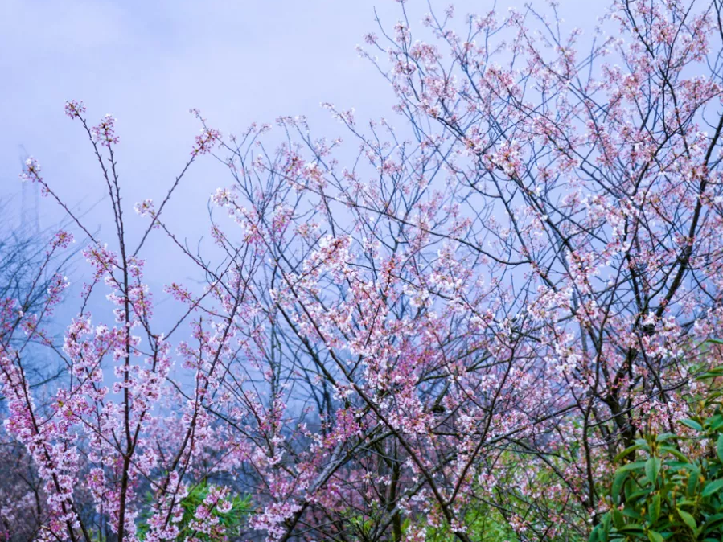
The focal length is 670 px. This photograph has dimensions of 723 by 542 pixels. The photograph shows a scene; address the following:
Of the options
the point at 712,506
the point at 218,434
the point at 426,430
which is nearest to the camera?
the point at 712,506

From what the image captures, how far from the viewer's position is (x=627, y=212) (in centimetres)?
341

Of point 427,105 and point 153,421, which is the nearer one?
point 153,421

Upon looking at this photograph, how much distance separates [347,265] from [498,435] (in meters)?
1.26

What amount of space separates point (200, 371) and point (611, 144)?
10.7ft

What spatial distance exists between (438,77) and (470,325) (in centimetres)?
192

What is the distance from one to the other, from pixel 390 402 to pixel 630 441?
1.32 m

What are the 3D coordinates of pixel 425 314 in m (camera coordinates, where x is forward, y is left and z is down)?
(3.91, -0.38, 0.26)

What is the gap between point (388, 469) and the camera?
477 cm

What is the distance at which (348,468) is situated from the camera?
6213 millimetres

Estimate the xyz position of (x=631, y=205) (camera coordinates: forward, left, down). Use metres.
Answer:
(3.58, -1.45, -0.35)

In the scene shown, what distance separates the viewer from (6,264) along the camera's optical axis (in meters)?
9.40

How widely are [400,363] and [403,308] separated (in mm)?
971

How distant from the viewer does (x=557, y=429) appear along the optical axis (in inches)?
138

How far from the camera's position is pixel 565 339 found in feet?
10.5

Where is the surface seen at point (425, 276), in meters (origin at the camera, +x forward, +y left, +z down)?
(4.43, -0.42, 0.03)

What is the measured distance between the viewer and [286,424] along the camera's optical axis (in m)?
4.68

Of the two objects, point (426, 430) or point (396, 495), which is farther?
point (396, 495)

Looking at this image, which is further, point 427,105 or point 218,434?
point 218,434

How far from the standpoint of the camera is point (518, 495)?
4.46 m

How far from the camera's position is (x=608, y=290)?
3765 mm

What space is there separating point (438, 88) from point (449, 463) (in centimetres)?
270

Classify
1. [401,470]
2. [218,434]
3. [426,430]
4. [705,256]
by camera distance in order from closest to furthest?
[426,430]
[705,256]
[401,470]
[218,434]
